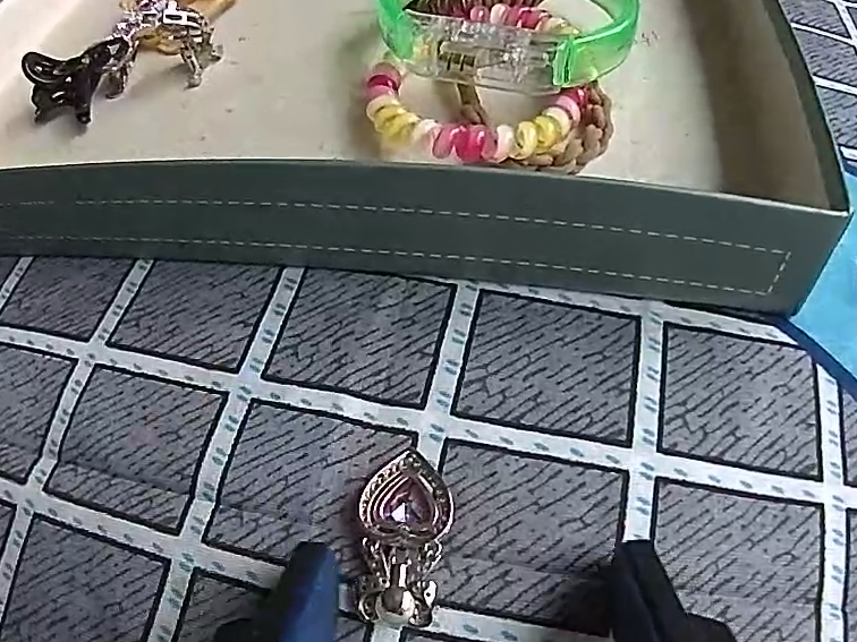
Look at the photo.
- Depth reading at the silver charm at (404, 511)? No need to be exact.
- The silver charm at (404, 511) sits about 5 inches away.
- Measure the tray at (718, 198) to the silver charm at (404, 511), straight line. No need to be exact.
- Roughly 3 inches in a straight line.
